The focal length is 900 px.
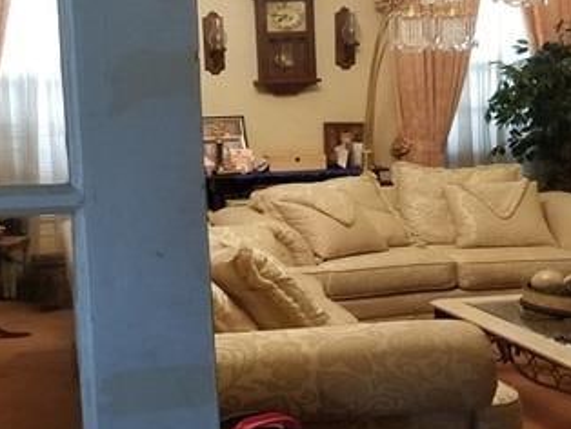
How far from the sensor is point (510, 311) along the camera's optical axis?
376 centimetres

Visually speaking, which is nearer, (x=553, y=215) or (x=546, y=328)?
(x=546, y=328)

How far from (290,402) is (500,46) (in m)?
4.24

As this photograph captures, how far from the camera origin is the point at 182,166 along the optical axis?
0.86 meters

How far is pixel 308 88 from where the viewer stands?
572 centimetres

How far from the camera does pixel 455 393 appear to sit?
240cm

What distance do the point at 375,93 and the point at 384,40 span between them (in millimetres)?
337

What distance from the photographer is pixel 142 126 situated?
0.84 metres

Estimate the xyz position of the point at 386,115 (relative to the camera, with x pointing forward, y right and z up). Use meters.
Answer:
(5.87, 0.64, 0.64)

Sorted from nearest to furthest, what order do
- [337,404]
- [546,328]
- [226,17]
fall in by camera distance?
1. [337,404]
2. [546,328]
3. [226,17]

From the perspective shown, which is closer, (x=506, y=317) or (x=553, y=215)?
(x=506, y=317)

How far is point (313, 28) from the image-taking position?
5656 millimetres

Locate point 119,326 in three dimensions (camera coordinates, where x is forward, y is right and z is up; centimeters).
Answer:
(87, -16, -11)

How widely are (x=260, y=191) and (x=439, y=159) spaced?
1.47m

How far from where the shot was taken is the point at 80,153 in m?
0.84

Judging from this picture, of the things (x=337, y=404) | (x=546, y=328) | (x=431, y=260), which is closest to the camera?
(x=337, y=404)

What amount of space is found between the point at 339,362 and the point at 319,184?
258 centimetres

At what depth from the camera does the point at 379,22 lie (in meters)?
5.75

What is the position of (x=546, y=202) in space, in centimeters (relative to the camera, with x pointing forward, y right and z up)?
(522, 143, 7)

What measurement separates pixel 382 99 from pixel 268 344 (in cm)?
375

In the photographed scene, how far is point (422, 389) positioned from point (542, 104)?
3.64 metres

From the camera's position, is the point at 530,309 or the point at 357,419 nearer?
the point at 357,419

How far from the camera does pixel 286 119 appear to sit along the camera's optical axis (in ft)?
18.7
